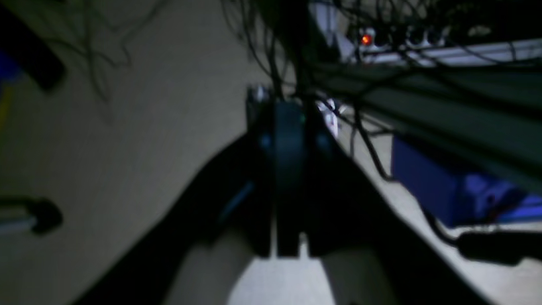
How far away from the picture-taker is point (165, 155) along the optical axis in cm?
97.5

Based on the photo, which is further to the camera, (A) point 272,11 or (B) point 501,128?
(A) point 272,11

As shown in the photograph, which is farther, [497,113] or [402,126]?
[402,126]

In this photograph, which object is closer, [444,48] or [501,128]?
[501,128]

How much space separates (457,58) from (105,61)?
0.90 metres

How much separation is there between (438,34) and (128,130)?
2.768 ft

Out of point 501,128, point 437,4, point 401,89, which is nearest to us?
point 501,128

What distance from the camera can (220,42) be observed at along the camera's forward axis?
925 mm

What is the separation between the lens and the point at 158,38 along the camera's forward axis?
0.92 m

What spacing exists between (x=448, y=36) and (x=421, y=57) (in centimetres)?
9.9

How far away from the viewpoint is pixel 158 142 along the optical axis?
96.8cm

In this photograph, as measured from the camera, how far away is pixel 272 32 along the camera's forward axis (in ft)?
3.01

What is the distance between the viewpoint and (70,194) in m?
0.99

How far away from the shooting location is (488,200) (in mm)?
238

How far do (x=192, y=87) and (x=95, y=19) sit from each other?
0.28m

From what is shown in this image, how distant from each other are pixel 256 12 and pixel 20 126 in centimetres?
67.3

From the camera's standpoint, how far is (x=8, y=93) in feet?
3.11

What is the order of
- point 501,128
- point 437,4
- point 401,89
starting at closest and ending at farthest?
point 501,128
point 401,89
point 437,4

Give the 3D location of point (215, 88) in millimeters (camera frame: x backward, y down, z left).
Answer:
(-943, -165, 141)

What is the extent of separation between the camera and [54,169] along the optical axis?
0.98 meters

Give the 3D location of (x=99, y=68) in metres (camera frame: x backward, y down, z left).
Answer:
(-0.937, -0.212, 0.431)

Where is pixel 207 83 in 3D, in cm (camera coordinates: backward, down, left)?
(-94.2, -17.8, 16.1)

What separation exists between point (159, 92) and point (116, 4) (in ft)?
0.76
